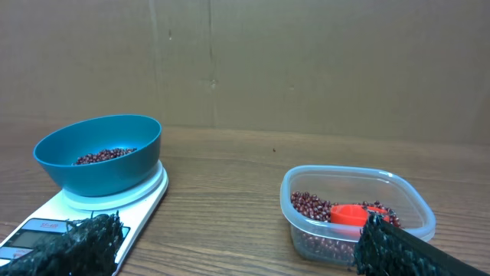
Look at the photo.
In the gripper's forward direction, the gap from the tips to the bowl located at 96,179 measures 18 centimetres.
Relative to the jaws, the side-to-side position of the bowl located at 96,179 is 18 centimetres left.
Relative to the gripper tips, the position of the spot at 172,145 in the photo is higher.
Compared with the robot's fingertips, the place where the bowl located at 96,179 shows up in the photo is higher.
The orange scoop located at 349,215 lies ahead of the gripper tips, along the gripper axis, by 16 centimetres.
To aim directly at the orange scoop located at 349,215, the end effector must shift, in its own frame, down.
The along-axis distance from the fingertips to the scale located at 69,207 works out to 20 centimetres.
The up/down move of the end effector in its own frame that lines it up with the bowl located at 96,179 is 11 centimetres down.
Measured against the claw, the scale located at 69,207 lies left.
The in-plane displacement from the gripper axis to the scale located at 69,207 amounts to 24 centimetres left and 16 centimetres down.
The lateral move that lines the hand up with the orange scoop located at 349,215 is 12 centimetres right.
